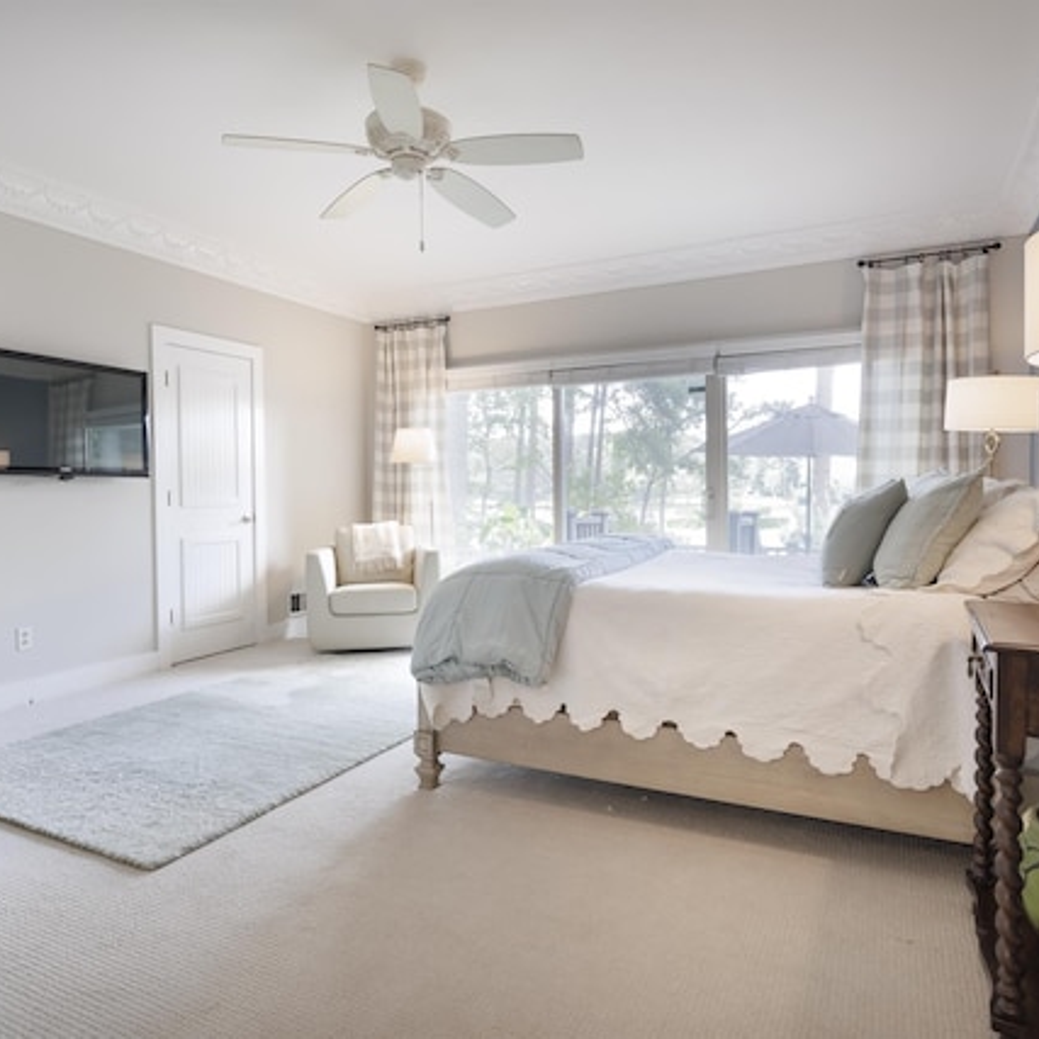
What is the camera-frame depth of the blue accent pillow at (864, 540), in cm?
233.6
